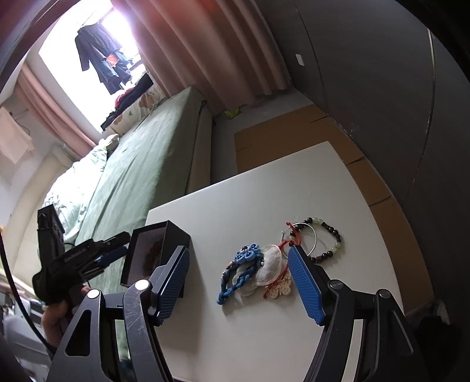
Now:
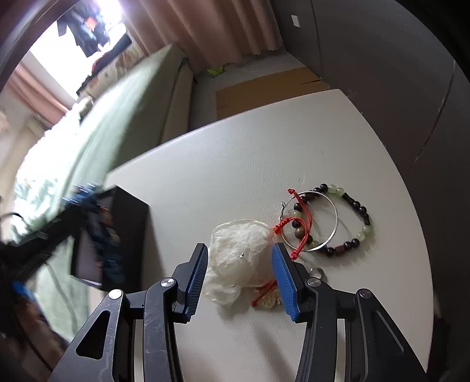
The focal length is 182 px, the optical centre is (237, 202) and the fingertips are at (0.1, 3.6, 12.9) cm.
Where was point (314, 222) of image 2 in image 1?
[303, 241]
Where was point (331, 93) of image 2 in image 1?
[322, 146]
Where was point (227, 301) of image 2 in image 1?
[246, 295]
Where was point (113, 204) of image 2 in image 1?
[165, 234]
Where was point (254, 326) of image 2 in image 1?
[264, 313]
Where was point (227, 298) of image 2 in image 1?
[246, 292]
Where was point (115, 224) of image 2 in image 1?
[165, 249]
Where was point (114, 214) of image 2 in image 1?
[165, 241]
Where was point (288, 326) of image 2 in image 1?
[286, 313]
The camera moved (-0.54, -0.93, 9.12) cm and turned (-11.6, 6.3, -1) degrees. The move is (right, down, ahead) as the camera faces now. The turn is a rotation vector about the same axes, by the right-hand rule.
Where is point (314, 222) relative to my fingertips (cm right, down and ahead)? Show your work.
Same point in image 1: (303, 241)
Lens distortion: small
Corrected for the turn = (303, 241) rotated by (11.6, -6.3, 1) degrees = (280, 204)
Disparity in x = 280 - 314 = -34 px
Pixels from centre = 280 - 237 = 43 px
Depth = (focal length * move right - pixels from centre * move ahead) / disparity = (182 * (-0.54) - 43 * 9.12) / (-34) = (-98.28 - 392.16) / (-34) = -490.44 / (-34) = 14.4 cm
Right of the camera: about 6.6 cm
Down from the camera: about 1.7 cm
From the fingertips = (right, down, depth) - fingertips = (6.6, 1.7, 14.4) - (0.1, 3.6, 12.9) = (6.5, -1.9, 1.5) cm
Between the fingers? no
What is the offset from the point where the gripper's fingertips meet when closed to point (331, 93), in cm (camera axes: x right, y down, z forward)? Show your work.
Same point in image 1: (322, 146)
Lens distortion: too large to triangulate
Depth by eye: about 18.6 cm
Right of the camera: about 12.6 cm
Down from the camera: about -14.6 cm
From the fingertips = (right, down, depth) - fingertips = (12.6, -14.6, 18.6) - (0.1, 3.6, 12.9) = (12.5, -18.2, 5.7) cm
Between the fingers? no
